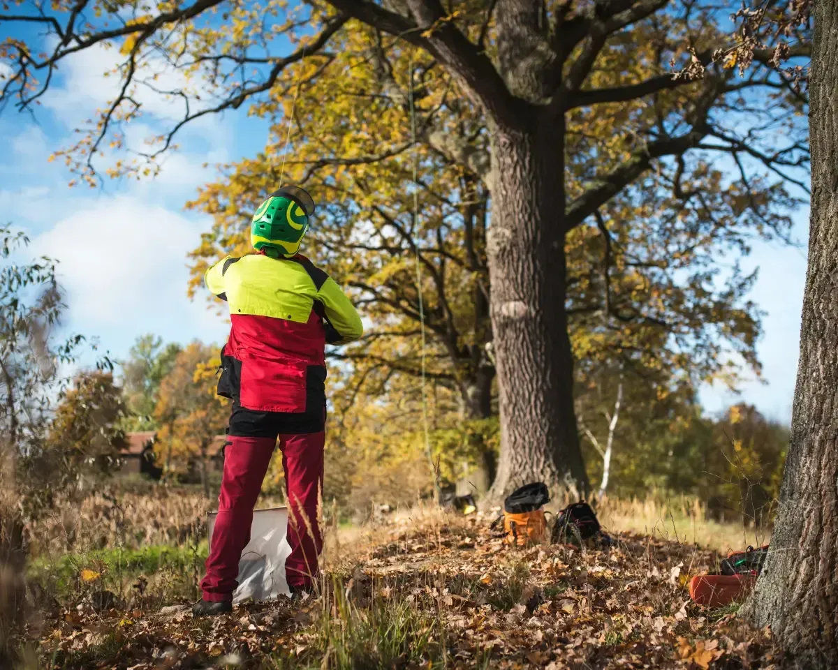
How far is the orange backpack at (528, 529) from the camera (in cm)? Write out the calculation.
Edge pixels: (503, 527), (546, 527)
Real size ≈ 33.6 cm
Size in pixels = 546 − 503 = 43 px
Focal length ≈ 720 px
Distance = focal length × real size ÷ size in pixels = 720 × 33.6 ÷ 43 = 562.6 cm
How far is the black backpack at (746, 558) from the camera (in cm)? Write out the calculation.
Edge pixels: (722, 560), (765, 560)
Real size ≈ 25.8 cm
Size in pixels = 765 − 722 = 43 px
Distance = focal length × real size ÷ size in pixels = 720 × 25.8 ÷ 43 = 432.0 cm
